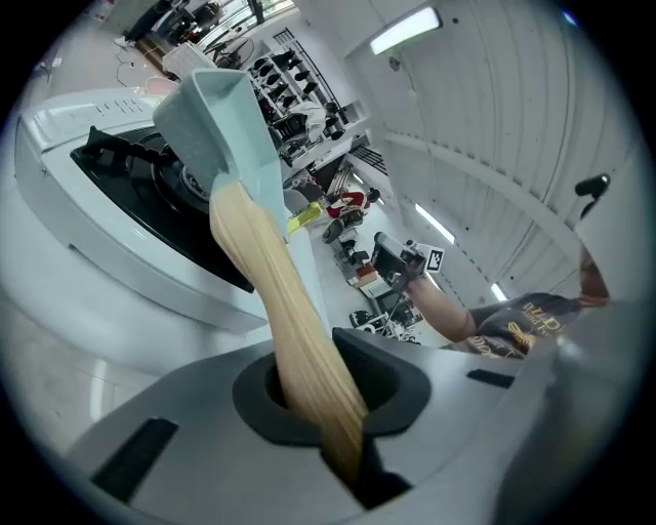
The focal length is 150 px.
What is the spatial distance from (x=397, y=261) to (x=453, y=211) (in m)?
3.334

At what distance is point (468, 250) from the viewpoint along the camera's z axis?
2.599 meters

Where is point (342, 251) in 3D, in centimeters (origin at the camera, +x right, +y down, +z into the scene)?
(59.6, -27.0, 566.3)

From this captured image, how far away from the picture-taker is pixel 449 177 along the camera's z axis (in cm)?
210.4

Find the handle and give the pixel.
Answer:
[292,327]

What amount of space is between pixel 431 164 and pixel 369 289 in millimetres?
4423

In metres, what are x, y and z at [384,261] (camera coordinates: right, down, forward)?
(0.154, 0.008, 0.393)

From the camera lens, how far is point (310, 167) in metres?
4.731

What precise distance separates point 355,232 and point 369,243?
770 mm

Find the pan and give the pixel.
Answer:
(220, 112)

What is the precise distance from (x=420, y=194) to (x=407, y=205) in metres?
0.931

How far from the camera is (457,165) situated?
1.568 metres

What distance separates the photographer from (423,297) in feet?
1.259

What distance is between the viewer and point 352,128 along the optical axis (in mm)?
2873

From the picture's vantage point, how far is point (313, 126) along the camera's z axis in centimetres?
150.4

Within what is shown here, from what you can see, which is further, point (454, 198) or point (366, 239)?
point (366, 239)

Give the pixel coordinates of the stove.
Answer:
(133, 195)

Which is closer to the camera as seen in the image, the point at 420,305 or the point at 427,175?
the point at 420,305

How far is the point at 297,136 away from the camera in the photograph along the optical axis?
1551mm

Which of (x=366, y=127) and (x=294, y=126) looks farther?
(x=366, y=127)
